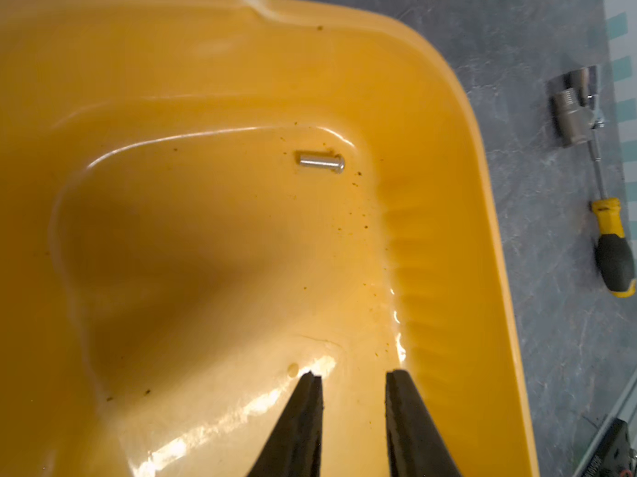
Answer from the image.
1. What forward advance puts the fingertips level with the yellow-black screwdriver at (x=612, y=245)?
23.1 cm
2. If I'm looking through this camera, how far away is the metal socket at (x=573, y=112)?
30.4 cm
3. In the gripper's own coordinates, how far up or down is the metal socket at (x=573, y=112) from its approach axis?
up 3.8 cm
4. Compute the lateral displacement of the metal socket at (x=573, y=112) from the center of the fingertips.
right 22.2 cm
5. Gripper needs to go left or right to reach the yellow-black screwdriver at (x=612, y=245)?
right
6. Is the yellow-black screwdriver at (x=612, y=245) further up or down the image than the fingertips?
up
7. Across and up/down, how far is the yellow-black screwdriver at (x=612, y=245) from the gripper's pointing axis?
right 29.6 cm and down 9.3 cm
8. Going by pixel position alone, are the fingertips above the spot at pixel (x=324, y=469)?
yes
